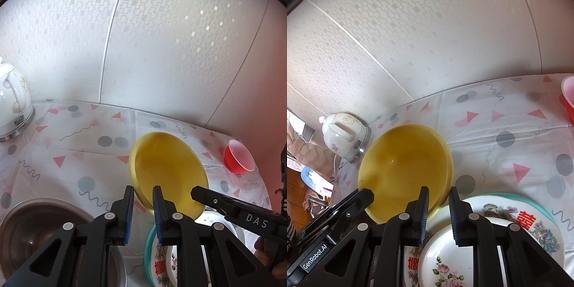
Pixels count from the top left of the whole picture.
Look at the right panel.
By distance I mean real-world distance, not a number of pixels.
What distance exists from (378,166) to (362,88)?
13.03 inches

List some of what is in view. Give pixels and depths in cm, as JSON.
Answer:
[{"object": "yellow bowl", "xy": [404, 170], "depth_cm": 17.2}, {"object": "patterned plastic cloth", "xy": [518, 124], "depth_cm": 18.8}]

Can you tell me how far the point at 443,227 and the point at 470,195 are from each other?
2.42 inches

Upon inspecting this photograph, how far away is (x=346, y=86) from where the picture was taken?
363 millimetres

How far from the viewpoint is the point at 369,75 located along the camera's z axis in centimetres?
33.5

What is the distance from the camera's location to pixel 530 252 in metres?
0.037

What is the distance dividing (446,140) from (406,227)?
0.646 feet

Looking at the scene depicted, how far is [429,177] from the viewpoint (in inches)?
6.00

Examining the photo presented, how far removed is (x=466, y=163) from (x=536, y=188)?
0.374 feet

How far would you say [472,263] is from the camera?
4.40 inches

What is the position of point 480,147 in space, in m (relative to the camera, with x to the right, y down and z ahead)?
(0.079, 0.006, 0.206)

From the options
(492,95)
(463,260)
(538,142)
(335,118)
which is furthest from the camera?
(335,118)

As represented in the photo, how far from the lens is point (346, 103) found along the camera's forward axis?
42.9cm

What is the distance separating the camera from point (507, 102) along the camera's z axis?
8.68 inches

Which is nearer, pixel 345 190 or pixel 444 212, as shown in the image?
pixel 444 212

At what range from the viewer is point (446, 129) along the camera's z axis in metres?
0.268

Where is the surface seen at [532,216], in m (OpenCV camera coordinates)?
(0.103, 0.072, 0.092)

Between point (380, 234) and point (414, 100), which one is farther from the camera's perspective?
point (414, 100)
